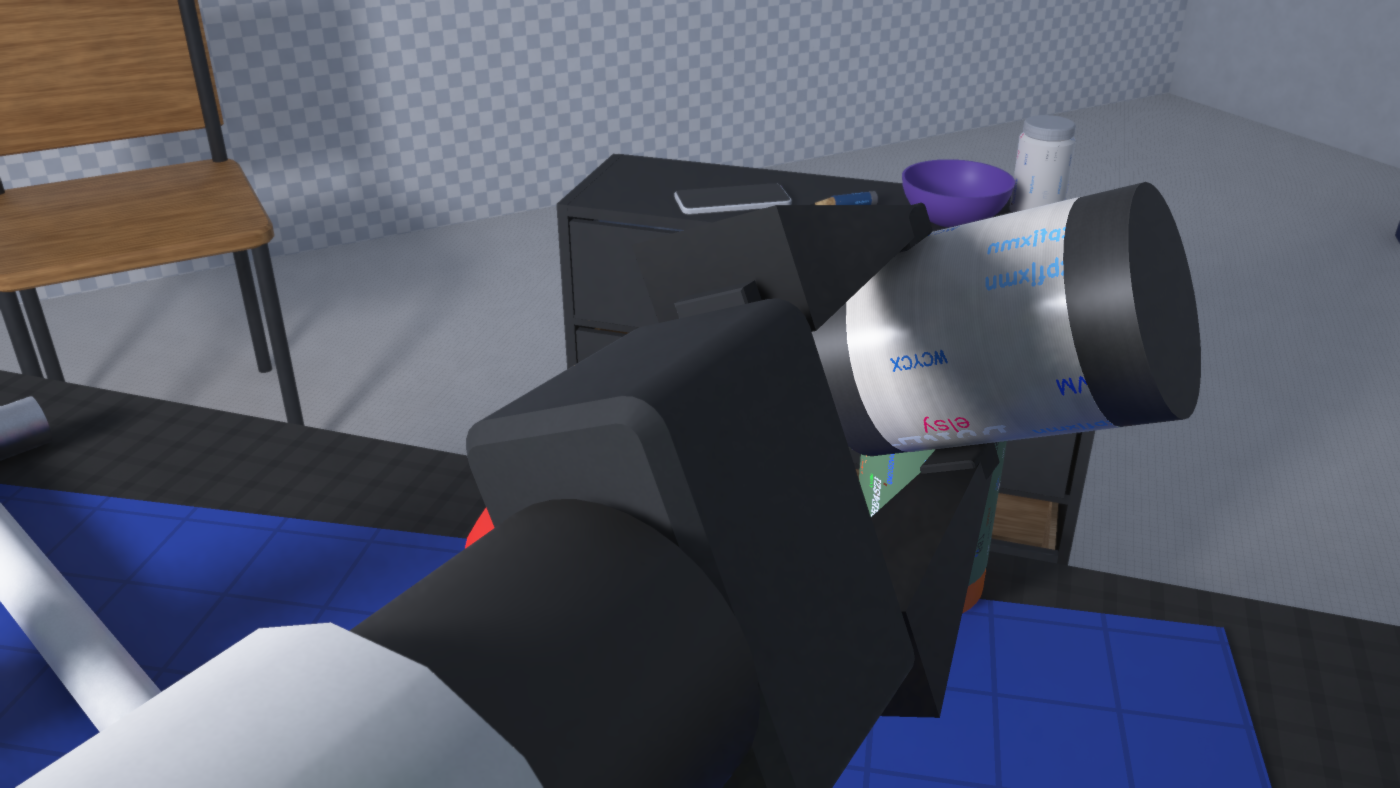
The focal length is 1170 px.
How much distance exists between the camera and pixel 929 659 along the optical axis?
253 millimetres

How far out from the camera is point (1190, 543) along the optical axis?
1956 mm

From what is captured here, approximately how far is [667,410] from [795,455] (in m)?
0.036

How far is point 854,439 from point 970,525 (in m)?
0.040

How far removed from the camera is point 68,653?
18.10 inches

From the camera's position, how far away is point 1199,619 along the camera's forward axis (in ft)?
1.690

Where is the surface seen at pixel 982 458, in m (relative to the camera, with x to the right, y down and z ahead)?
(0.076, 0.017, 0.315)

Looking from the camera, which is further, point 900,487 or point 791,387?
point 900,487

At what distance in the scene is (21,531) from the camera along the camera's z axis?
0.532m

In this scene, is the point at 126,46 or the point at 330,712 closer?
the point at 330,712

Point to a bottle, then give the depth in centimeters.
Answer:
(1020, 329), 27.7 centimeters

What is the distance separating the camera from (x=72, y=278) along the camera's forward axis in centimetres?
182.5

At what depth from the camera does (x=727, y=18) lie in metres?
3.266

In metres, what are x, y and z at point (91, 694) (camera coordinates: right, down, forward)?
(-0.231, 0.114, 0.443)

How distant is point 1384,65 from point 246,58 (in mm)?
3225

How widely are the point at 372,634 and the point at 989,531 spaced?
386 millimetres

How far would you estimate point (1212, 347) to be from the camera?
8.381 feet

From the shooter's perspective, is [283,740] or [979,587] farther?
[979,587]
